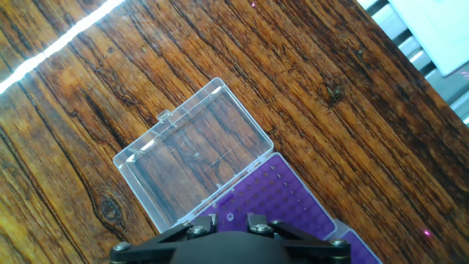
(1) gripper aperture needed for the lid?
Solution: 9.1 cm.
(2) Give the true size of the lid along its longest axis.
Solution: 13.5 cm.
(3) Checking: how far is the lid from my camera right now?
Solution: 32.7 cm.
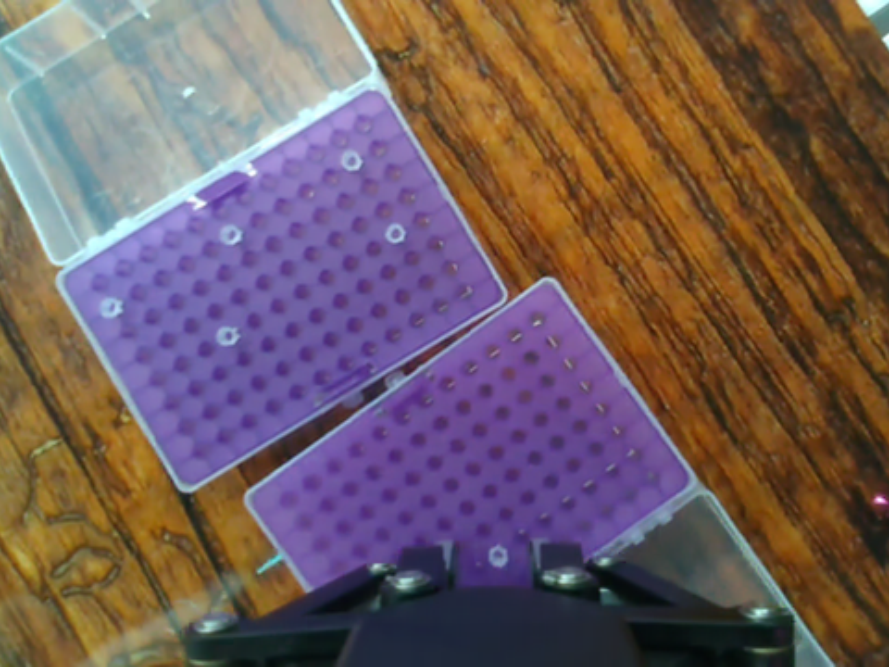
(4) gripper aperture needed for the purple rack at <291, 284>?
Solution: 8.0 cm.
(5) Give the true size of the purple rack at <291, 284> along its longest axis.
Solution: 12.1 cm.
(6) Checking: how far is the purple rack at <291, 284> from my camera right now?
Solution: 26.6 cm.
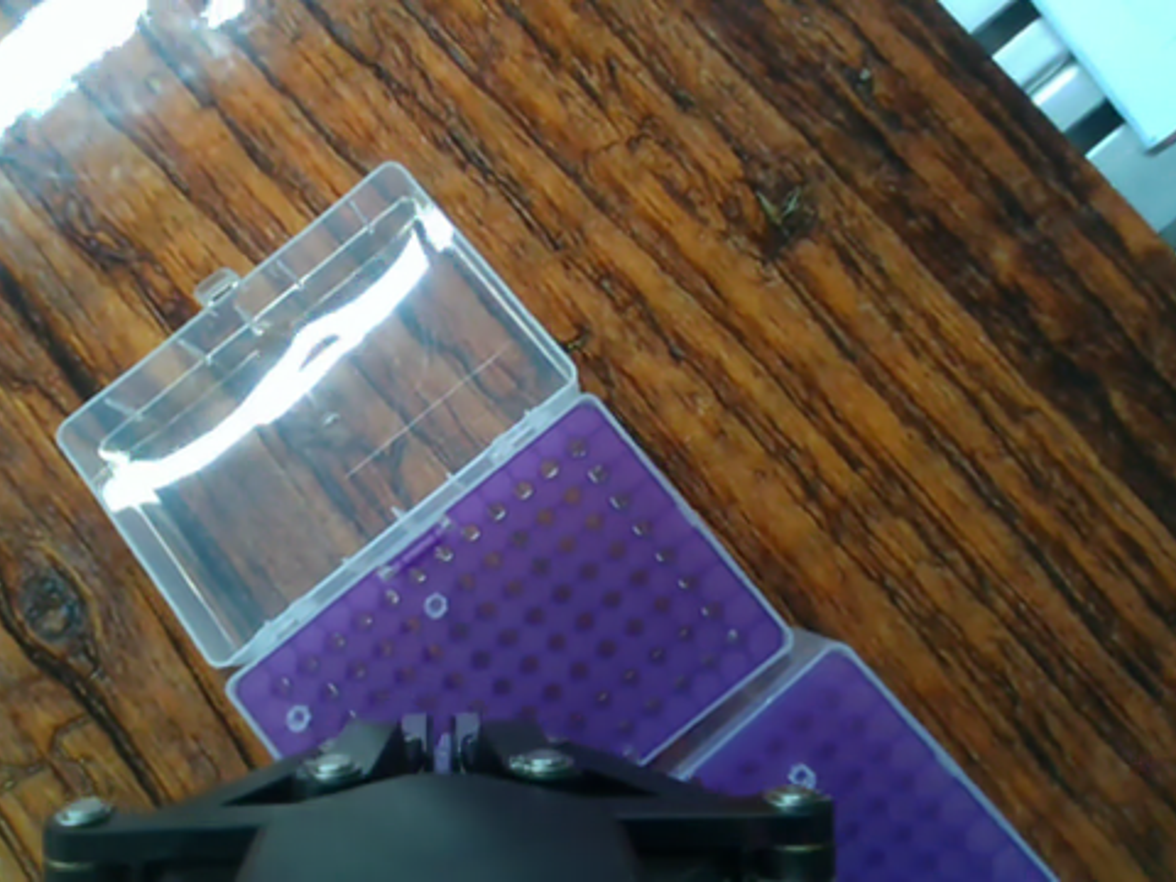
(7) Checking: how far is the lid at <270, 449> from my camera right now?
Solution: 33.2 cm.
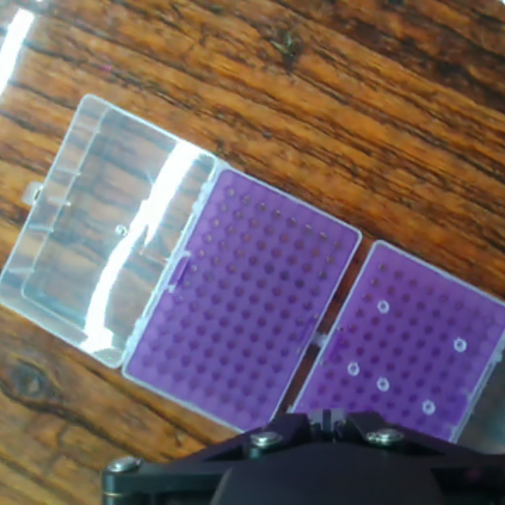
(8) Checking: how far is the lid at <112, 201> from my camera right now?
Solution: 37.3 cm.
